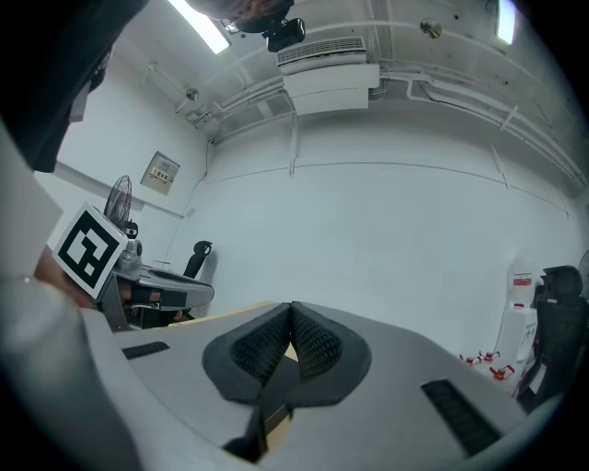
is the spot at pixel 189,132 closer than 900 millimetres to the camera No
Depth ordering question: the spot at pixel 240,183 in front of the spot at pixel 382,317 relative to the camera? No
Estimate the true distance between the spot at pixel 382,317 and the spot at pixel 343,190. Approximately 1032 millimetres
how far away is the spot at pixel 189,132 from the spot at pixel 370,230 Approximately 2940 millimetres
